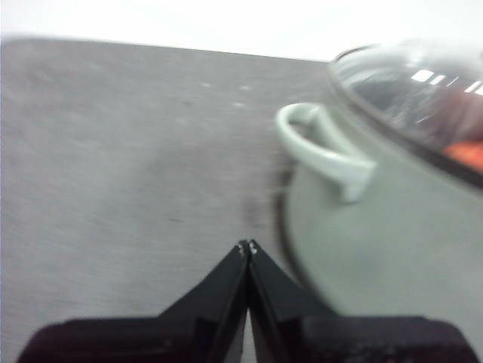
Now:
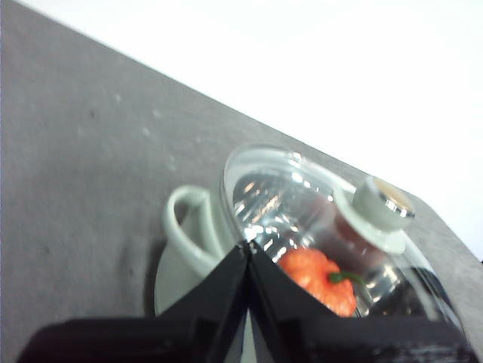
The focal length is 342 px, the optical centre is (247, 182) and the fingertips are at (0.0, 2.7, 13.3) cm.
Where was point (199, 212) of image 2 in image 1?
[316, 125]
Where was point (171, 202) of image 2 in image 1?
[282, 117]
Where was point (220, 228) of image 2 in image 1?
[348, 129]
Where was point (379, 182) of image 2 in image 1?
out of view
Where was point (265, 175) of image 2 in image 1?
[380, 82]
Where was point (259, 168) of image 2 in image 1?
[371, 76]
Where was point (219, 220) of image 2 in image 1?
[344, 122]
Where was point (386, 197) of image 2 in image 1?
out of view
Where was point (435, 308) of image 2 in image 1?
out of view
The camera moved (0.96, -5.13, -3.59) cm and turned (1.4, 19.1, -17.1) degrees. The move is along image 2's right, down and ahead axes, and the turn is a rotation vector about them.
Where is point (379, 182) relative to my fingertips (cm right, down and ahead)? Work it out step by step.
In image 1: out of view, so can't triangulate
Depth ≈ 27.5 cm
Right of the camera = (x - centre x) * depth / focal length = (379 - 247) * 27.5 / 342 = 10.6 cm
Down from the camera = (y - centre y) * depth / focal length = (182 - 182) * 27.5 / 342 = 0.0 cm
Offset = (right, down, depth) - fingertips = (10.6, 0.0, 27.5) - (0.0, 2.7, 13.3) = (10.6, -2.7, 14.2) cm
Between the fingers? no
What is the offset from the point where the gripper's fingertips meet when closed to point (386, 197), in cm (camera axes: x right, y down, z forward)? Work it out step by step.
In image 1: out of view, so can't triangulate
Depth ≈ 25.5 cm
Right of the camera = (x - centre x) * depth / focal length = (386 - 247) * 25.5 / 342 = 10.4 cm
Down from the camera = (y - centre y) * depth / focal length = (197 - 182) * 25.5 / 342 = 1.1 cm
Offset = (right, down, depth) - fingertips = (10.4, 1.1, 25.5) - (0.0, 2.7, 13.3) = (10.4, -1.6, 12.2) cm
Between the fingers? no
